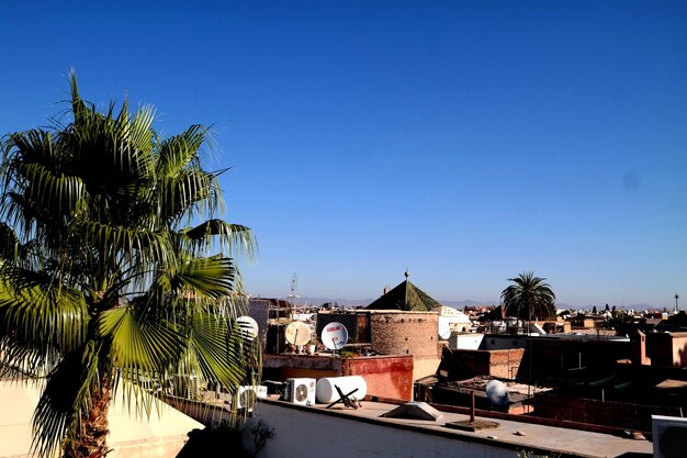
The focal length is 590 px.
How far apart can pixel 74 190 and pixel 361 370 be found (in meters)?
16.2

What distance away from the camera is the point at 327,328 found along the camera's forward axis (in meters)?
22.7

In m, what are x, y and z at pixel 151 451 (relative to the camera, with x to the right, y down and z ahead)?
(-4.93, 5.74, 15.17)

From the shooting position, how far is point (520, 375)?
43500mm

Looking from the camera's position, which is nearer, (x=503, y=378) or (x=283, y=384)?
(x=283, y=384)

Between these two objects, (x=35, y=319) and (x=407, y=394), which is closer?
(x=35, y=319)

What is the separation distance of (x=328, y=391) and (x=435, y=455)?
5269 millimetres

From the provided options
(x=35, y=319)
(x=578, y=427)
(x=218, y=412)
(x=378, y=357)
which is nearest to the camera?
(x=35, y=319)

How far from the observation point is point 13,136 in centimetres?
762

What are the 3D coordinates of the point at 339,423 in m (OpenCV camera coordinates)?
(-0.10, 4.83, 14.64)

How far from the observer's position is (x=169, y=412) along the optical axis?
1620cm

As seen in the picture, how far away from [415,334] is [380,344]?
10.9 ft

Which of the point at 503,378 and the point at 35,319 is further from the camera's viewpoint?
the point at 503,378

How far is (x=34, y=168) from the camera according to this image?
7359mm

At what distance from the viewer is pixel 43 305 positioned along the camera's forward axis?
7000mm

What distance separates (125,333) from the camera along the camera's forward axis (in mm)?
7117

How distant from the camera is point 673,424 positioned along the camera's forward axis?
9180 millimetres

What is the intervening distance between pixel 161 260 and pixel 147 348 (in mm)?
1118

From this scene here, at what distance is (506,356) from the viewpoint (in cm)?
4225

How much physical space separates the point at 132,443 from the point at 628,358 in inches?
1220

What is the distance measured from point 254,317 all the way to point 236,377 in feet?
49.6

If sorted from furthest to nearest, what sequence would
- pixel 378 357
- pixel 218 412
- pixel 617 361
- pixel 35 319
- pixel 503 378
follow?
pixel 503 378
pixel 617 361
pixel 378 357
pixel 218 412
pixel 35 319

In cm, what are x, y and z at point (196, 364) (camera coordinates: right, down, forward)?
(-191, 176, 766)
